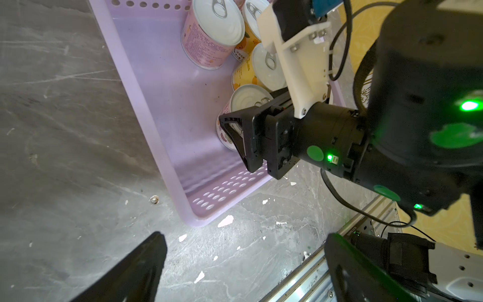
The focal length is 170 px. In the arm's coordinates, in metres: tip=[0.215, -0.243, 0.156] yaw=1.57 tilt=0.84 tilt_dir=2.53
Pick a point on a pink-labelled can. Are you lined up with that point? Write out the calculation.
Pink-labelled can: at (246, 97)
Going straight down, the gripper lands at: (201, 219)
Offset right in the picture ≈ 0.066 m
Offset up in the picture ≈ 0.137 m
Picture right, in the arm's axes = (cos(yaw), sin(yaw)) = (cos(1.57), sin(1.57)) = (0.001, 1.000)
Picture up, in the arm's axes = (-sin(yaw), cos(yaw)) = (-1.000, 0.001)
Move = offset right × picture right + offset up × picture up = 0.066 × (0.001, 1.000) + 0.137 × (-1.000, 0.001) = (-0.137, 0.066) m
New position = tip + move = (0.215, -0.243) + (-0.137, 0.066) = (0.078, -0.177) m
Distance to move = √((-0.137)² + 0.066²) = 0.152 m
Lined up (within 0.02 m)? 0.152 ≥ 0.02, so no
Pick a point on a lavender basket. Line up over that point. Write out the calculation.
Lavender basket: at (142, 110)
Going straight down, the gripper lands at: (201, 219)
Offset right in the picture ≈ -0.054 m
Offset up in the picture ≈ 0.087 m
Picture right, in the arm's axes = (cos(yaw), sin(yaw)) = (cos(1.57), sin(1.57)) = (0.001, 1.000)
Picture up, in the arm's axes = (-sin(yaw), cos(yaw)) = (-1.000, 0.001)
Move = offset right × picture right + offset up × picture up = -0.054 × (0.001, 1.000) + 0.087 × (-1.000, 0.001) = (-0.087, -0.054) m
New position = tip + move = (0.215, -0.243) + (-0.087, -0.054) = (0.128, -0.297) m
Distance to move = √((-0.087)² + (-0.054)²) = 0.102 m
Already lined up (within 0.02 m)? 0.102 ≥ 0.02, so no
